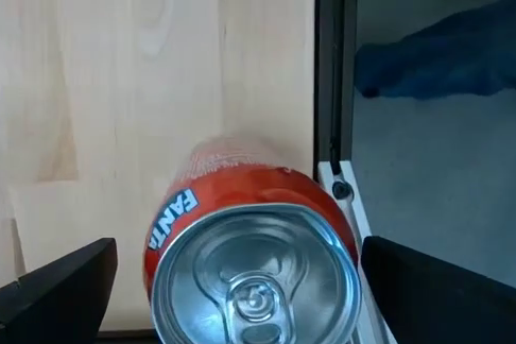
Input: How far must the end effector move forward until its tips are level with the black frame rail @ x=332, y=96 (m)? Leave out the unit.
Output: 0.106
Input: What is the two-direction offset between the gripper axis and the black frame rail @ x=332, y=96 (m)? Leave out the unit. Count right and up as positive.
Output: [0.059, 0.041]
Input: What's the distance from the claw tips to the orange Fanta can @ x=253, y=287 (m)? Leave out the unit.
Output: 0.021
